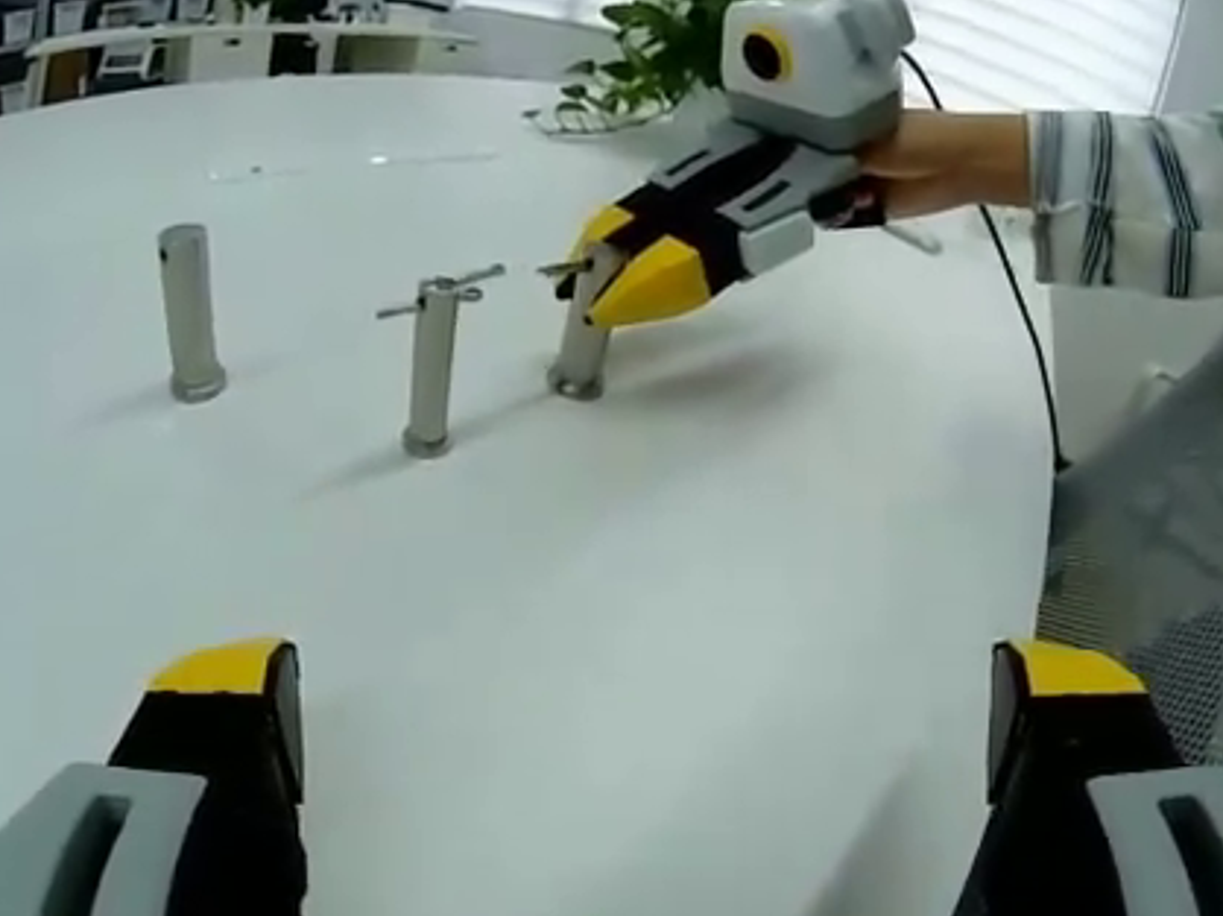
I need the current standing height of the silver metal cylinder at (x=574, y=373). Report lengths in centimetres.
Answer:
6.1
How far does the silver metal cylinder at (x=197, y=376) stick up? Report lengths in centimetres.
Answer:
6.5
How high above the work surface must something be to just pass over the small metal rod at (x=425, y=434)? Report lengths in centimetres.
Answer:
6.3
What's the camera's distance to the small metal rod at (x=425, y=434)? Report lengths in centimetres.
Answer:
21.0
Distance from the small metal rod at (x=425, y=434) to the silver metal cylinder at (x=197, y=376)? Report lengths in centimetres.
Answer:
9.7
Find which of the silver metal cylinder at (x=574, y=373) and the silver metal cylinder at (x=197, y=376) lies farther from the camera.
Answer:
silver metal cylinder at (x=574, y=373)
